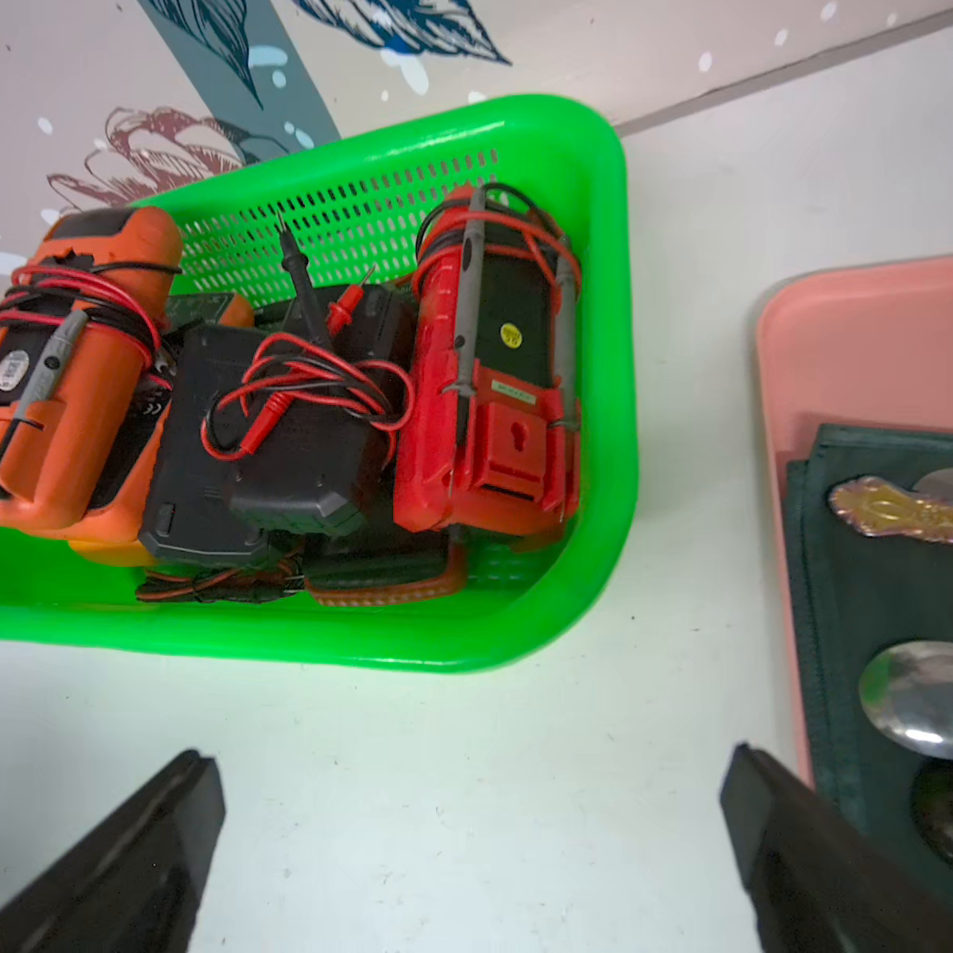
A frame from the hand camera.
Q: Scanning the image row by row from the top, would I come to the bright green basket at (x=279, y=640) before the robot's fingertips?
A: yes
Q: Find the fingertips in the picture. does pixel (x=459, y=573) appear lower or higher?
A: higher
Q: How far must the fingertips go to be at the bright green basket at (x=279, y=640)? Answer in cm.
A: 12.4 centimeters
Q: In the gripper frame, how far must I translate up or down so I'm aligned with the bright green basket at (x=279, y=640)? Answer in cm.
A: down 5.2 centimeters
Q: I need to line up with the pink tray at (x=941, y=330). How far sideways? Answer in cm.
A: right 22.6 centimeters
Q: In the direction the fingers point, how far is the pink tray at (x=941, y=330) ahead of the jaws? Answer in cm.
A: 19.8 centimeters
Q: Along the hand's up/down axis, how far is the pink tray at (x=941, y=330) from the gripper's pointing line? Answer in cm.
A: up 3.0 centimeters
